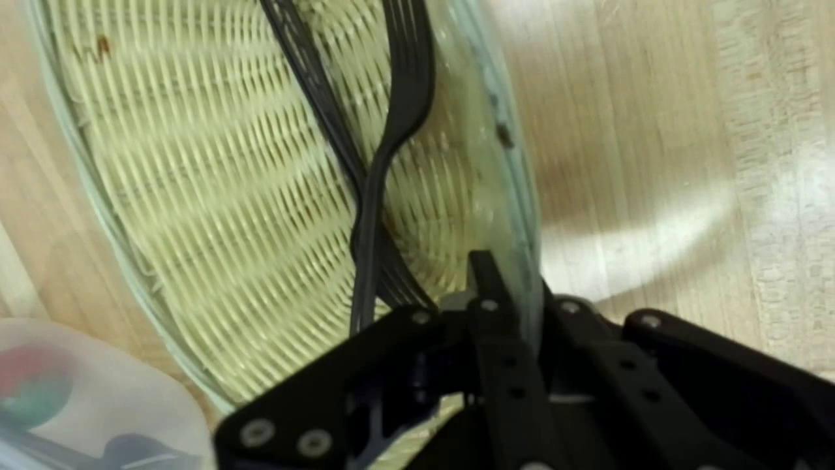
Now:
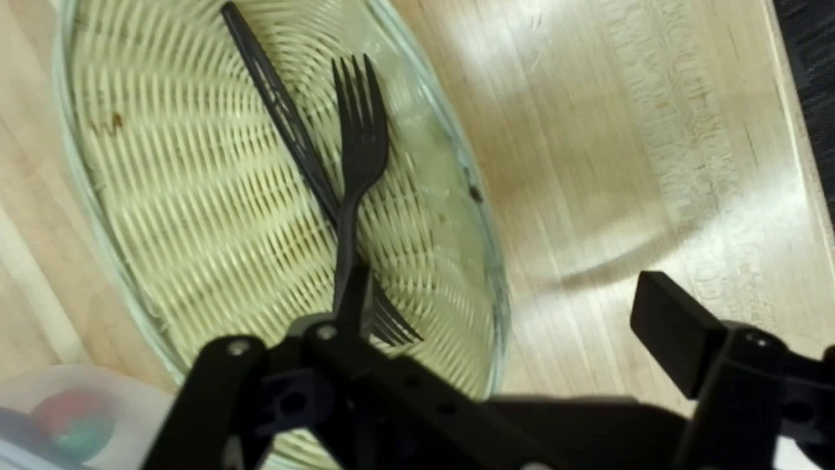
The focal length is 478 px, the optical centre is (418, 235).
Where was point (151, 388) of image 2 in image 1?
[117, 352]
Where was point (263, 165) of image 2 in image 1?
[274, 105]
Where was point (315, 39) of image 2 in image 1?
out of view
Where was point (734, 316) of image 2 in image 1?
[795, 323]
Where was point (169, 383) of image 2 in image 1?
[141, 348]
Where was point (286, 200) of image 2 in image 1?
[300, 147]
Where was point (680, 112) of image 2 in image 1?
[774, 86]
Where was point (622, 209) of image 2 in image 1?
[687, 194]
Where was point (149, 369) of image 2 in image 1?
[116, 331]
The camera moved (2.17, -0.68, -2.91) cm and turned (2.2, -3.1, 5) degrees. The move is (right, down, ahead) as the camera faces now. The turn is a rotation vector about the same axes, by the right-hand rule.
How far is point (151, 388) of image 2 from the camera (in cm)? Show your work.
In image 1: (117, 352)
Lens distortion: small
With the camera's turn undone = (117, 352) rotated by (-2.2, 3.1, -5) degrees = (161, 392)
Parallax in x = 161 − 151 = 10 px
Pixels from centre = 161 − 418 = -257 px
Depth = (focal length × move right − pixels from centre × move ahead) / parallax = (478 × 2.17 − (-257) × (-2.91)) / 10 = (1037.26 − 747.87) / 10 = 289.39 / 10 = 28.9 cm
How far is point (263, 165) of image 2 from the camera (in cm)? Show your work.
In image 1: (274, 105)
Lens distortion: small
With the camera's turn undone = (274, 105) rotated by (-2.2, 3.1, -5) degrees = (293, 138)
Parallax in x = 293 − 263 = 30 px
Pixels from centre = 293 − 418 = -125 px
Depth = (focal length × move right − pixels from centre × move ahead) / parallax = (478 × 2.17 − (-125) × (-2.91)) / 30 = (1037.26 − 363.75) / 30 = 673.51 / 30 = 22.5 cm
